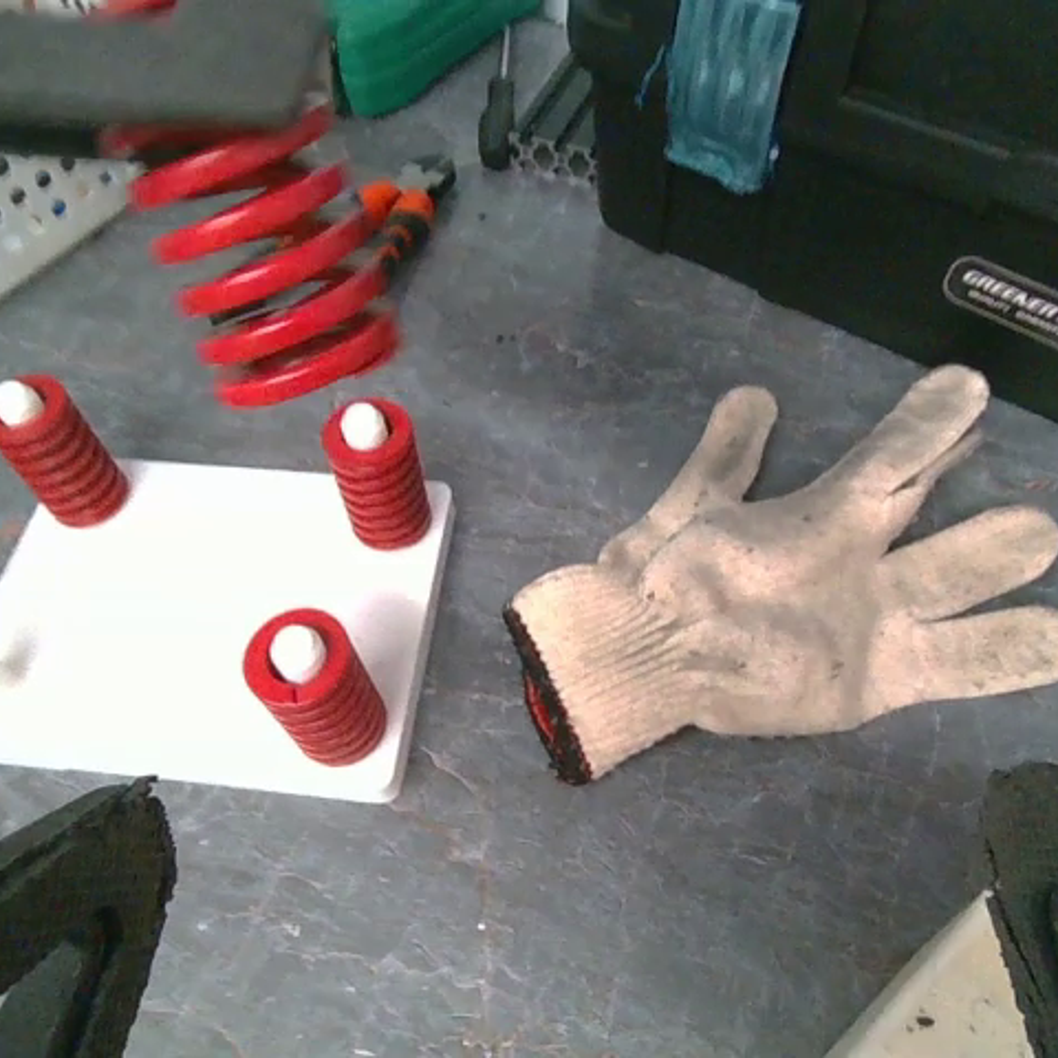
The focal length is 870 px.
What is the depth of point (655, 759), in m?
0.291
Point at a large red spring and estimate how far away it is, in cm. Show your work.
Pixel: (47, 439)
Endpoints: (4, 385), (105, 519)
Apparent size = sqrt((105 - 4)**2 + (519 - 385)**2) = 168 px
Physical size ~ 6.1 cm
Distance from the camera = focal length * physical size / apparent size = 870 * 6.1 / 168 = 31.6 cm
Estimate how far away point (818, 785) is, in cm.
28.4
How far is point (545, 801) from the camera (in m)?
0.284
